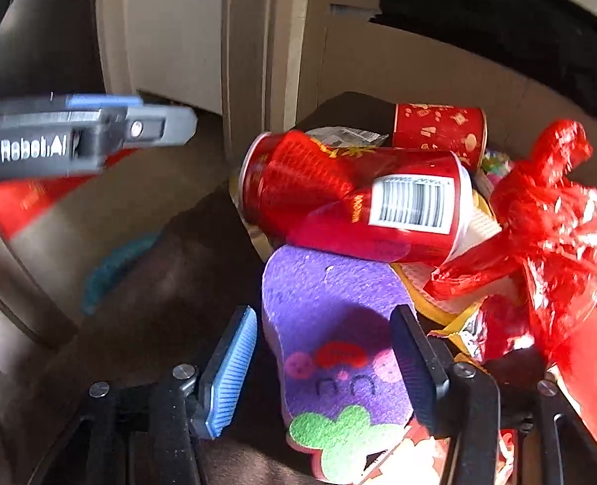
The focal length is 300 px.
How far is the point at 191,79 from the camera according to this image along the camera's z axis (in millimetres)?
1124

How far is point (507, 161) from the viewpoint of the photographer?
249 millimetres

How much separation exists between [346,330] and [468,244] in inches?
4.47

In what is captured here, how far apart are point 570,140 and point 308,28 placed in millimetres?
651

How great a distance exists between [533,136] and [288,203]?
1.857 feet

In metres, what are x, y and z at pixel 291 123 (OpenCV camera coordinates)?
(-0.022, -0.311, 0.745)

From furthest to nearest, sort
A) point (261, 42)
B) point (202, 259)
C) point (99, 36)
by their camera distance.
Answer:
point (99, 36), point (261, 42), point (202, 259)

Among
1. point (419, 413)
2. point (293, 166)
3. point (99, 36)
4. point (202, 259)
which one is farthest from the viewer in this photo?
point (99, 36)

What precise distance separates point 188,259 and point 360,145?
158 mm

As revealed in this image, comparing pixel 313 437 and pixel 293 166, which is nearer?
pixel 313 437

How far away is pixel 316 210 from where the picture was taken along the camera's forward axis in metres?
0.129

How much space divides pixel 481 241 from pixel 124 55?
1914 mm

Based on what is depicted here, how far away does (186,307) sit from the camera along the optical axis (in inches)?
6.09

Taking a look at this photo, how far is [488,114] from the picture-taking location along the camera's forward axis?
0.461m

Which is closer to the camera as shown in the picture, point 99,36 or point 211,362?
point 211,362

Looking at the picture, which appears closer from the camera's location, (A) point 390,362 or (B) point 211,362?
(B) point 211,362

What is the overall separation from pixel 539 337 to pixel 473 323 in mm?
40

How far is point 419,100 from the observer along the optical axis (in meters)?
0.537

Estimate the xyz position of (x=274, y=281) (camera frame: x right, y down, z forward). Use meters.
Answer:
(-0.011, 0.018, 0.134)

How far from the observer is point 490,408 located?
54mm

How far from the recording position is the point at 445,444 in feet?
0.314

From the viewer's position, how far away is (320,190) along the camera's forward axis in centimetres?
12.7

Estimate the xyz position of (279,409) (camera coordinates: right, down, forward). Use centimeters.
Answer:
(-1.0, 7.5, 12.2)
